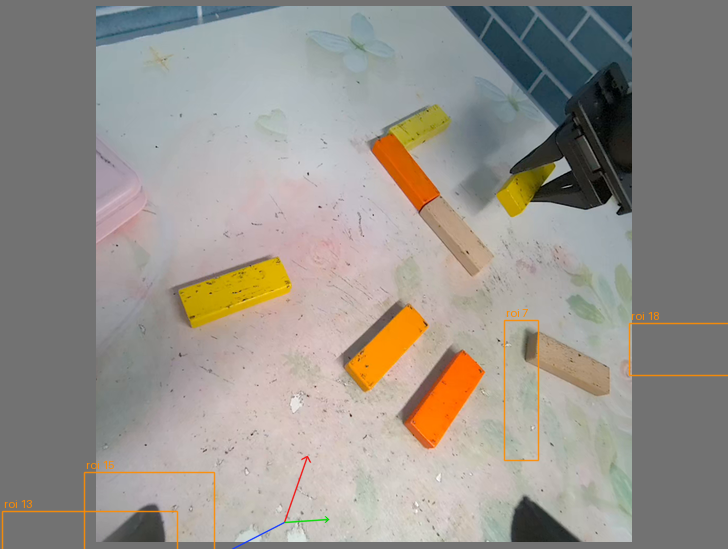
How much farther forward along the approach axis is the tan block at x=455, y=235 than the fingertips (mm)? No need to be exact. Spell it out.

three hundred three millimetres

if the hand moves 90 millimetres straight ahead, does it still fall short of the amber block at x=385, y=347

yep

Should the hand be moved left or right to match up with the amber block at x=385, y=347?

right

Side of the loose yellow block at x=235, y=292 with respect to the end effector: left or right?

left

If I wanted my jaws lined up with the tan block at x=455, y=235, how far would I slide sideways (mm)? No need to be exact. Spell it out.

right: one hundred twenty-five millimetres

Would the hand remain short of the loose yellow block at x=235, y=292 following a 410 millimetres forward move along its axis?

nope

